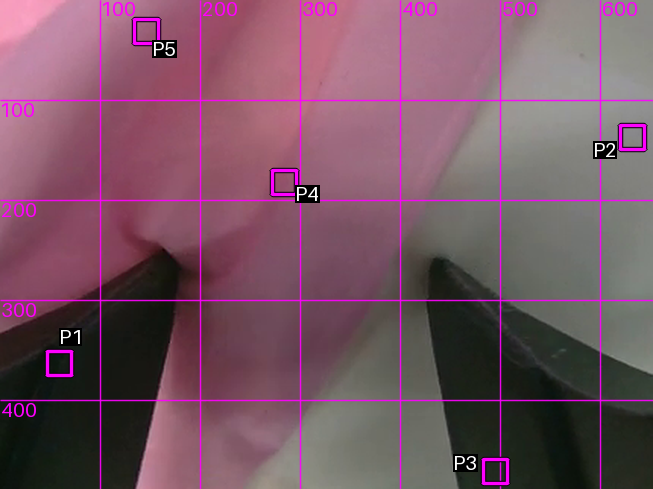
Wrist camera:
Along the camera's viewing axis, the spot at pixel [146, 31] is 12.1 cm out.
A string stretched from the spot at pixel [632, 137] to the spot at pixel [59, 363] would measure 12.2 cm.
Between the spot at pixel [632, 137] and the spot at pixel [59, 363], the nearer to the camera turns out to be the spot at pixel [59, 363].
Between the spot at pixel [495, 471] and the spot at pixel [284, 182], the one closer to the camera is the spot at pixel [495, 471].
